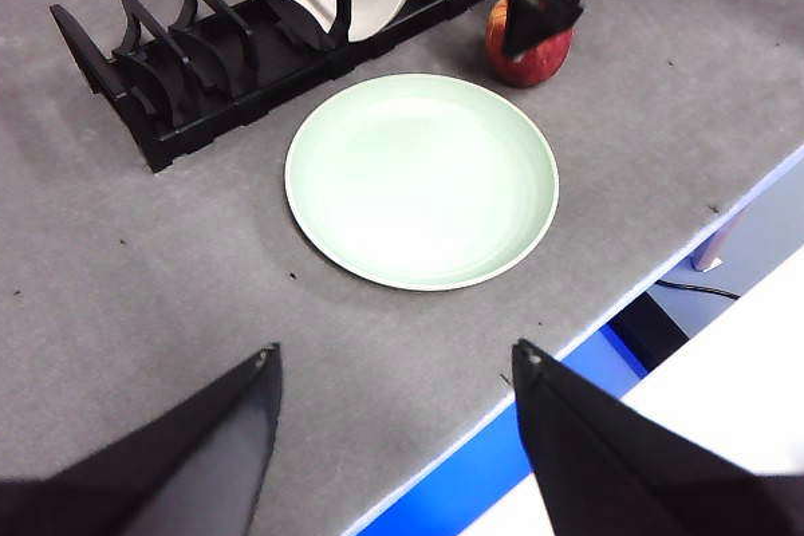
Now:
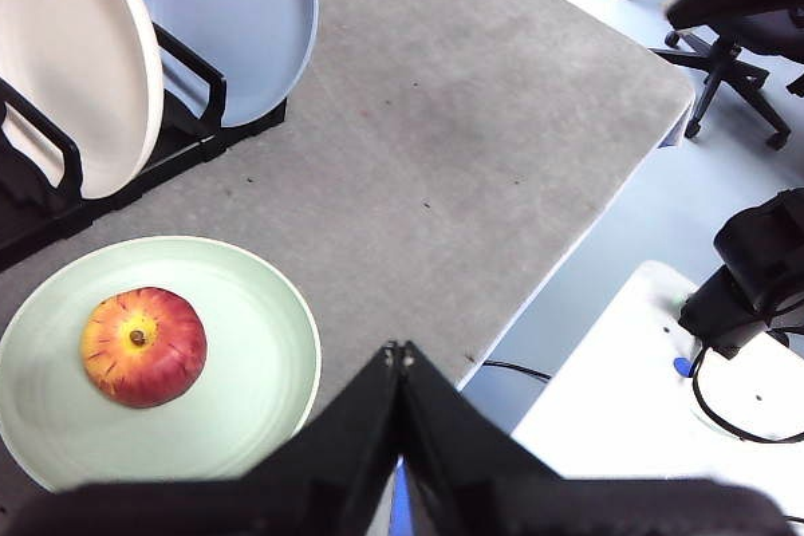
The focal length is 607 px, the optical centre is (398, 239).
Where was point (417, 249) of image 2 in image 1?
[658, 105]
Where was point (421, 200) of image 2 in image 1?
[665, 59]
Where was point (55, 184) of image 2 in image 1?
[327, 28]
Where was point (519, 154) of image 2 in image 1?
[781, 16]
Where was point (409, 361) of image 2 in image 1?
on the gripper
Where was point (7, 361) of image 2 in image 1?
[295, 162]
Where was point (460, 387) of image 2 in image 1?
[699, 237]
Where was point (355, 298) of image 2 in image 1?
[591, 144]
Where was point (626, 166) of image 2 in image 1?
out of view
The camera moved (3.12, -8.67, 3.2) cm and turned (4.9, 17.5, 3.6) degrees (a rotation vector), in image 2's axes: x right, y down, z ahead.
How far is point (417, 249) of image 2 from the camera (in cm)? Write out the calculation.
In image 1: (658, 105)
Lens distortion: small
Corrected for the turn = (658, 105) rotated by (-4.9, -17.5, -3.6) degrees = (450, 158)
Parallax in y = 158 - 249 = -91 px
Pixels from centre = 158 - 239 = -81 px
Depth = (focal length · move down - pixels from centre · move ahead) / parallax = (607 · (-8.67) - (-81) · 3.2) / (-91) = (-5262.69 - (-259.2)) / (-91) = -5003.49 / (-91) = 55.0 cm
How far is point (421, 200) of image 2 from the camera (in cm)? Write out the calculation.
In image 1: (665, 59)
Lens distortion: small
Corrected for the turn = (665, 59) rotated by (-4.9, -17.5, -3.6) degrees = (452, 117)
Parallax in y = 117 - 200 = -83 px
Pixels from centre = 117 - 239 = -122 px
Depth = (focal length · move down - pixels from centre · move ahead) / parallax = (607 · (-8.67) - (-122) · 3.2) / (-83) = (-5262.69 - (-390.4)) / (-83) = -4872.29 / (-83) = 58.7 cm
